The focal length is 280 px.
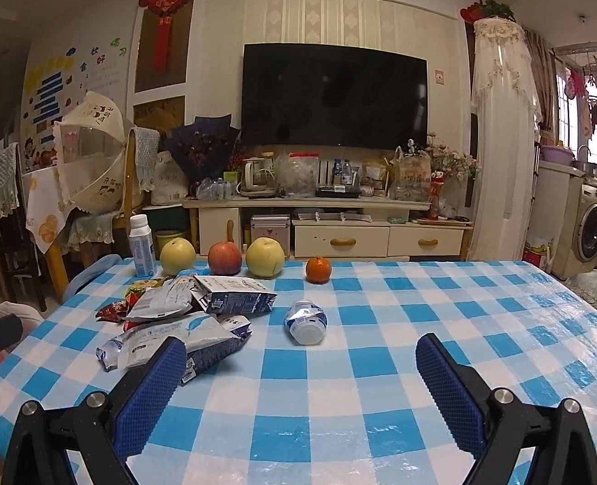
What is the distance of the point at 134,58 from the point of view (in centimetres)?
146.3

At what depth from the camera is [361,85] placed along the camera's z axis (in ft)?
5.162

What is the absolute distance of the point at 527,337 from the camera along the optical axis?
33.1cm

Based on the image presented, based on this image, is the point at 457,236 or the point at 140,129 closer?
the point at 140,129

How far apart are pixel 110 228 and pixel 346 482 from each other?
164.1cm

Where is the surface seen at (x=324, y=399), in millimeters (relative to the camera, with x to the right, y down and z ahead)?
(28, 169, 269)

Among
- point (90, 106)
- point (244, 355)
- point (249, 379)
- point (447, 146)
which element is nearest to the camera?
point (249, 379)

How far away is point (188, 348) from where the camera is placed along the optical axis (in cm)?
27.4

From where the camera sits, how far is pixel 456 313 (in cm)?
42.6

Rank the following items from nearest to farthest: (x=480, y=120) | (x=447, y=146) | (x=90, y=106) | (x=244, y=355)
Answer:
(x=244, y=355) < (x=90, y=106) < (x=480, y=120) < (x=447, y=146)

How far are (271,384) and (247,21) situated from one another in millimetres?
2078

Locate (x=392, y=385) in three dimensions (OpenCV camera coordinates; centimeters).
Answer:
(11.0, 16.5, 28.3)

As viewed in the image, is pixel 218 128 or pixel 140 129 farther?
pixel 218 128

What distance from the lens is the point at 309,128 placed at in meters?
1.666

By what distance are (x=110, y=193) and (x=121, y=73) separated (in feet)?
3.492

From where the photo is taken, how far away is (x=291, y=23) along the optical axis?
1.480 meters

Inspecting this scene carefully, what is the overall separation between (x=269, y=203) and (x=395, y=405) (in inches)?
53.23

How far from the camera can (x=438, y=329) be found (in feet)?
1.264

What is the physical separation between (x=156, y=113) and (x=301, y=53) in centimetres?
104.2

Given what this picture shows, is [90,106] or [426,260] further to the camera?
[426,260]

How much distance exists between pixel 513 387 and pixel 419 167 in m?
1.526

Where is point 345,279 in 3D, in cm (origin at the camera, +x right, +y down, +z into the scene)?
(9.6, 7.5, 56.4)

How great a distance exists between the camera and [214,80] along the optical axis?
62.45 inches
